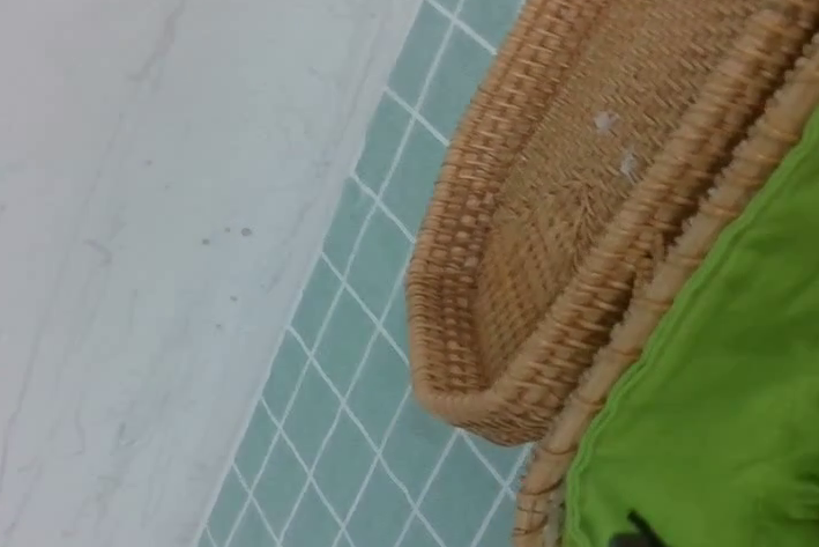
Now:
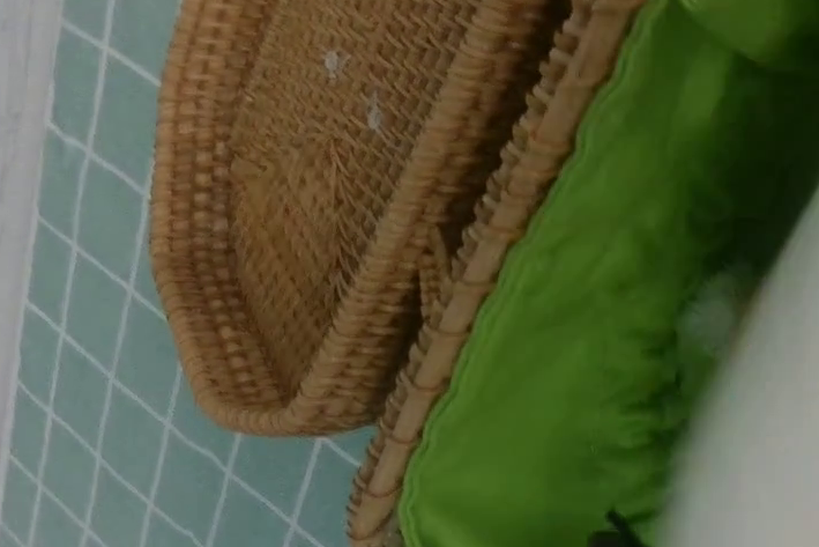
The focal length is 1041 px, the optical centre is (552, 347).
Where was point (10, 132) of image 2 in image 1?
[319, 176]
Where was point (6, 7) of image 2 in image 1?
[345, 69]
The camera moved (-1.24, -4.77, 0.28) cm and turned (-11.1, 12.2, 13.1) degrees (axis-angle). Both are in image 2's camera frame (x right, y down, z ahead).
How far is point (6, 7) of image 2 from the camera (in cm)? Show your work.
Match in image 1: (345, 69)
Lens distortion: small
Corrected for the turn = (345, 69) rotated by (11.1, -12.2, -13.1) degrees = (-18, -101)
Disparity in y = -101 − 7 = -108 px
Pixels from centre = -101 − 347 = -448 px
Depth = (focal length × move down − pixels from centre × move ahead) / disparity = (1041 × (-4.77) − (-448) × 0.28) / (-108) = (-4965.57 − (-125.44)) / (-108) = -4840.13 / (-108) = 44.8 cm
